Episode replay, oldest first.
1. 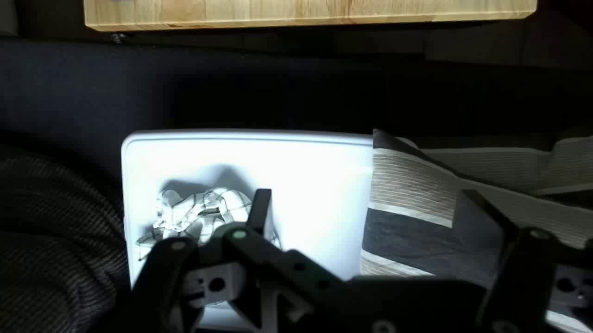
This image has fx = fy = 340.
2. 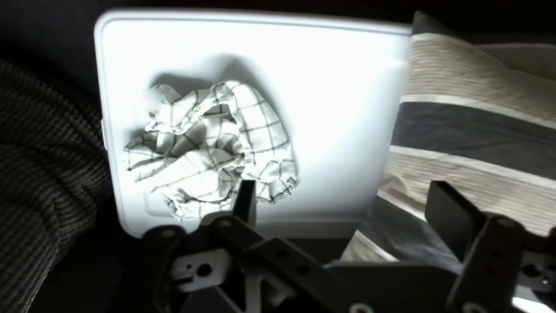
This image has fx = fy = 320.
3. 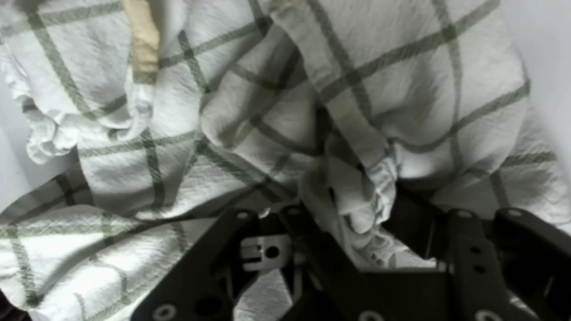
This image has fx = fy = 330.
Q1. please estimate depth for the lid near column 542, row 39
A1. Roughly 134 millimetres

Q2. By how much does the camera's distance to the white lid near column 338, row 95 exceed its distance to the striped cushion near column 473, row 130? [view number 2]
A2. Roughly 125 millimetres

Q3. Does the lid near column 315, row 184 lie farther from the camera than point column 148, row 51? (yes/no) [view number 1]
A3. No

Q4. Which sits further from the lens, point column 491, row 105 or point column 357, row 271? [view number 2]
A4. Point column 491, row 105

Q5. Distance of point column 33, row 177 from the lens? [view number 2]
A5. Roughly 507 millimetres

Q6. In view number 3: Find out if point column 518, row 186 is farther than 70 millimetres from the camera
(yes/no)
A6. Yes

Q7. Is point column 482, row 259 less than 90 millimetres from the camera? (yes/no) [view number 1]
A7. No

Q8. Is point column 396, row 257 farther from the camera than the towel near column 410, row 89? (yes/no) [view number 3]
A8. Yes

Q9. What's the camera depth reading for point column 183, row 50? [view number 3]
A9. Roughly 138 millimetres

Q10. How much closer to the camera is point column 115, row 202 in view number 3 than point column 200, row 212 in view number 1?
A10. 500 millimetres

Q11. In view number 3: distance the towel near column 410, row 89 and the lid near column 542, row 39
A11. Roughly 60 millimetres

